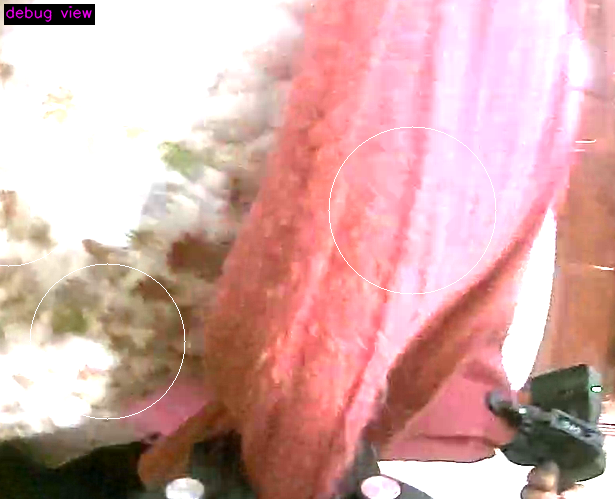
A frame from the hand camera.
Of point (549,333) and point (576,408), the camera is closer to point (576,408).
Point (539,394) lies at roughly twenty inches from the camera.
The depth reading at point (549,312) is forty-four inches.
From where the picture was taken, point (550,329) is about forty-three inches away.
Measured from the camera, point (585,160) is forty-five inches away.
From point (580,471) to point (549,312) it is thirty inches.
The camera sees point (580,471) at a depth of sixteen inches.
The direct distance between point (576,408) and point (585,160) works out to thirty-six inches.
